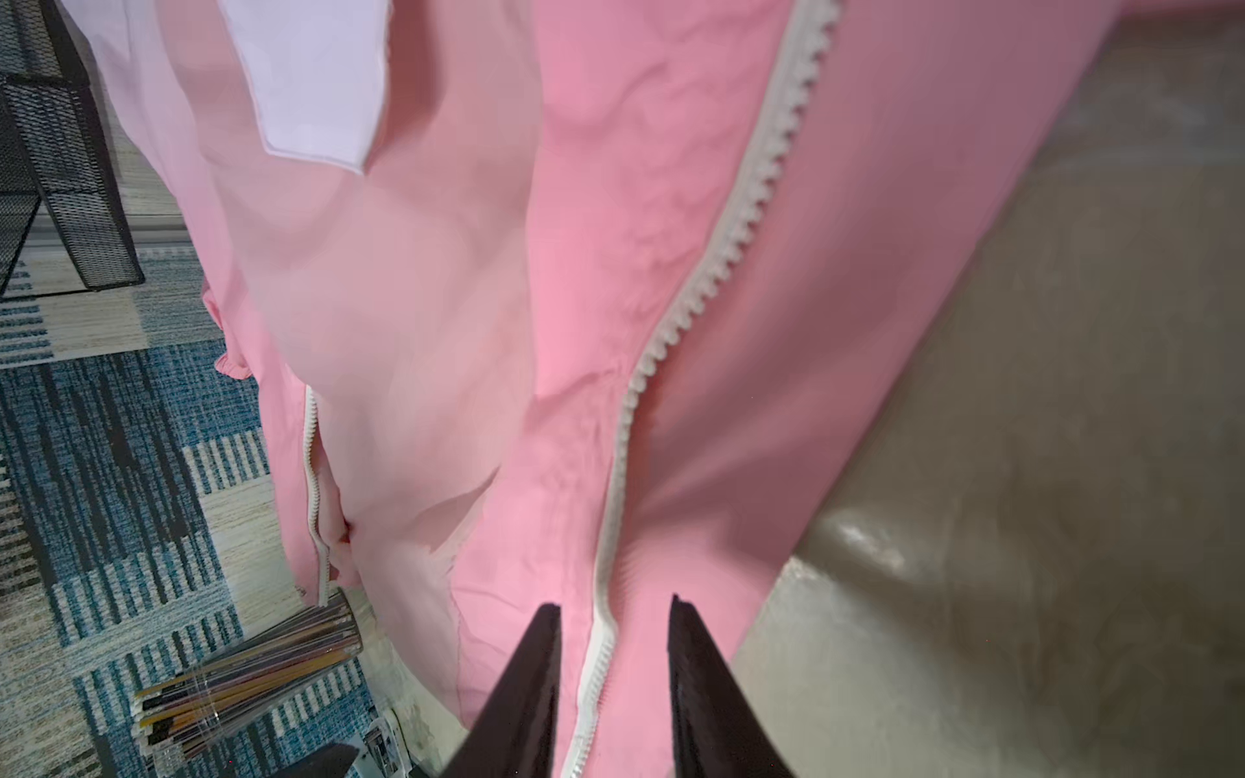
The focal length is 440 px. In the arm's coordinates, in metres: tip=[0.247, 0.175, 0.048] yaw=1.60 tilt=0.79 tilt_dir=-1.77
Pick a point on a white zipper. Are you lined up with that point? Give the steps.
White zipper: pixel (698, 293)
Spot straight below the gripper: (681, 572)
Offset right in the image: about 0.008 m
Offset up in the image: about 0.067 m
Image right, in the arm's axes = (cos(yaw), sin(yaw)) = (cos(1.60), sin(1.60)) = (-0.029, 1.000)
Image up, in the arm's axes = (-sin(yaw), cos(yaw)) = (-1.000, -0.029)
Move = offset right * image right + offset up * image up = 0.008 * (-0.029, 1.000) + 0.067 * (-1.000, -0.029) = (-0.067, 0.006) m
Goal = tip + move = (0.247, 0.175) + (-0.067, 0.006) = (0.180, 0.181) m
Distance to move = sqrt((-0.067)^2 + 0.006^2) = 0.067 m
Lined up (within 0.02 m)? 0.067 >= 0.02, so no
